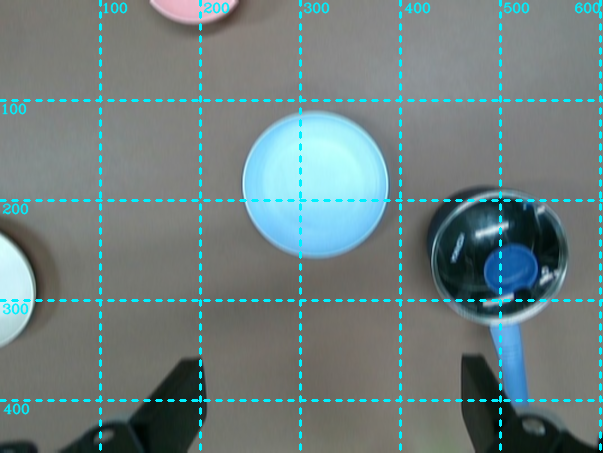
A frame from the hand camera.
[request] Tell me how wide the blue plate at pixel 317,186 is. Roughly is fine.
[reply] 20 centimetres
